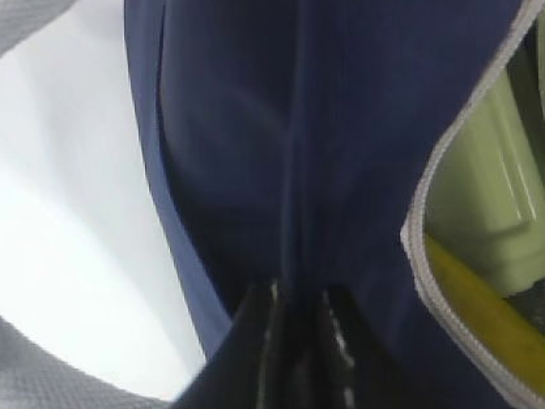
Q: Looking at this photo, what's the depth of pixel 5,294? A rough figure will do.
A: The camera is 29 cm from pixel 5,294.
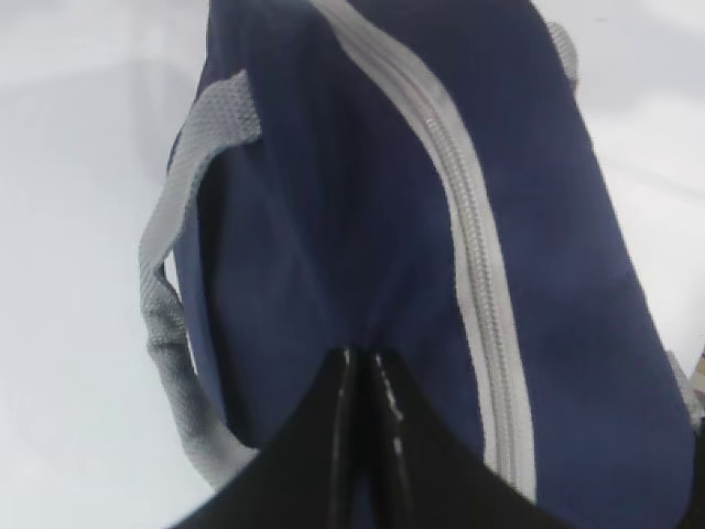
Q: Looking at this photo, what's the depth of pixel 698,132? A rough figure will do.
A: The camera is 40 cm from pixel 698,132.
